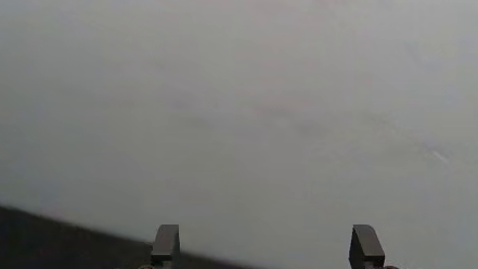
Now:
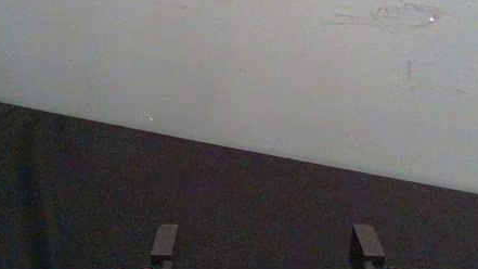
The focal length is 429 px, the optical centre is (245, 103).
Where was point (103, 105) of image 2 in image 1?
[137, 223]
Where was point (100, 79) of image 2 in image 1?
[135, 200]
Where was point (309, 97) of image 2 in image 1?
[330, 223]
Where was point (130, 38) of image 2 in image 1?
[165, 164]
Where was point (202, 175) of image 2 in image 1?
out of view
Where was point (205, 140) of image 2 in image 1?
[232, 260]
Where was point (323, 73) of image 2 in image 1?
[342, 202]
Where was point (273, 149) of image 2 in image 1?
out of view
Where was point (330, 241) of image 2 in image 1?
out of view
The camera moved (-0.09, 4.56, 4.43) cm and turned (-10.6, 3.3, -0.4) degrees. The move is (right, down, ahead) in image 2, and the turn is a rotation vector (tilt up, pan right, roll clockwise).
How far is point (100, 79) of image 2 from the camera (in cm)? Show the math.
In image 1: (135, 200)
Lens distortion: small
With the camera's turn undone = (135, 200) rotated by (10.6, -3.3, 0.4) degrees = (111, 119)
Parallax in y = 119 - 79 = 40 px
Pixels from centre = 119 - 103 = 16 px
Depth = (focal length * move down - pixels from centre * move ahead) / parallax = (429 * 4.56 - 16 * 4.43) / 40 = (1956.24 - 70.88) / 40 = 1885.36 / 40 = 47.1 cm
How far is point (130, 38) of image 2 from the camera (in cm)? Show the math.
In image 1: (165, 164)
Lens distortion: small
With the camera's turn undone = (165, 164) rotated by (10.6, -3.3, 0.4) degrees = (140, 84)
Parallax in y = 84 - 38 = 46 px
Pixels from centre = 84 - 103 = -19 px
Depth = (focal length * move down - pixels from centre * move ahead) / parallax = (429 * 4.56 - (-19) * 4.43) / 46 = (1956.24 - (-84.17)) / 46 = 2040.41 / 46 = 44.4 cm
